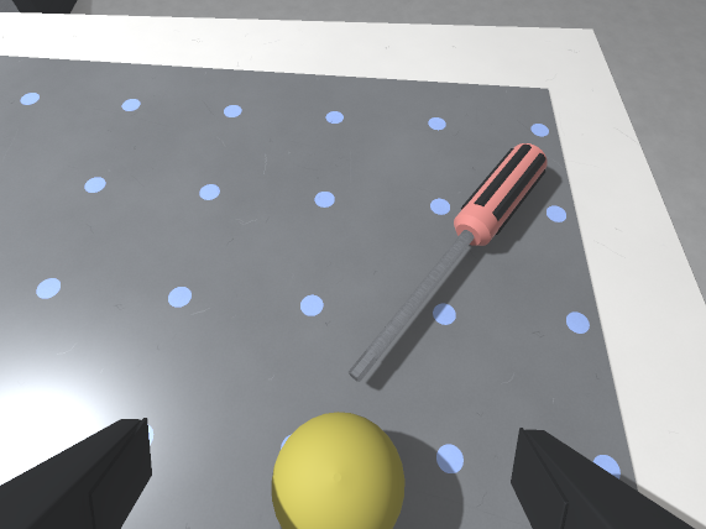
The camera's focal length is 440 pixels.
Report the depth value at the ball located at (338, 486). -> 11.5 centimeters
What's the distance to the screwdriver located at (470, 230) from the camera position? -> 18.6 centimeters
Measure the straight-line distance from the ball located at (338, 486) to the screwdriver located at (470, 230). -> 11.5 centimeters
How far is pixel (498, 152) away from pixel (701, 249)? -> 146.9 centimeters
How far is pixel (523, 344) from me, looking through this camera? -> 17.6 centimeters
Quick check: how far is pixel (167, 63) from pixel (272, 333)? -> 18.2 centimeters
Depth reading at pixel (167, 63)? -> 25.7 centimeters
